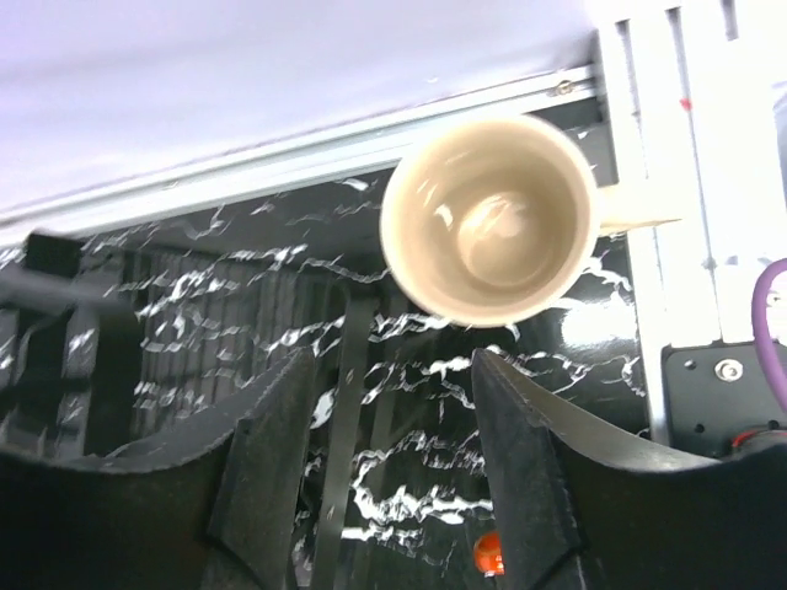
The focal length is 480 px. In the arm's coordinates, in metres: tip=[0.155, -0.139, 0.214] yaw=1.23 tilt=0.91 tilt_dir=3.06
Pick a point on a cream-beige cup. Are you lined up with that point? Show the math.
Cream-beige cup: at (496, 214)
Where the gripper would land if it went straight down: (486, 325)
Offset right in the picture ≈ 0.008 m
Offset up in the picture ≈ 0.078 m
Picture right, in the arm's axes = (cos(yaw), sin(yaw)) = (cos(1.23), sin(1.23)) = (0.334, 0.942)
Picture up, in the arm's axes = (-sin(yaw), cos(yaw)) = (-0.942, 0.334)
Move = offset right * picture right + offset up * picture up = 0.008 * (0.334, 0.942) + 0.078 * (-0.942, 0.334) = (-0.071, 0.034) m
New position = tip + move = (0.155, -0.139) + (-0.071, 0.034) = (0.084, -0.105) m
Length of the move = sqrt((-0.071)^2 + 0.034^2) = 0.079 m
Lined up (within 0.02 m)? 0.079 >= 0.02, so no
